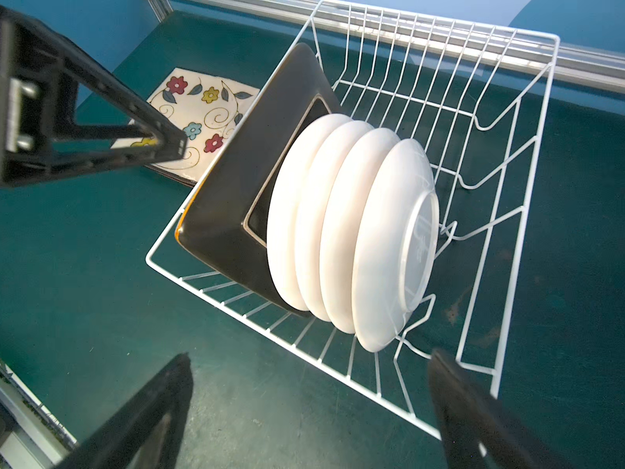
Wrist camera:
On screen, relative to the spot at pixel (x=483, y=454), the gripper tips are higher.
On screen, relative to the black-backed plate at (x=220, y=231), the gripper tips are lower.
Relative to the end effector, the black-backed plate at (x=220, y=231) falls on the left.
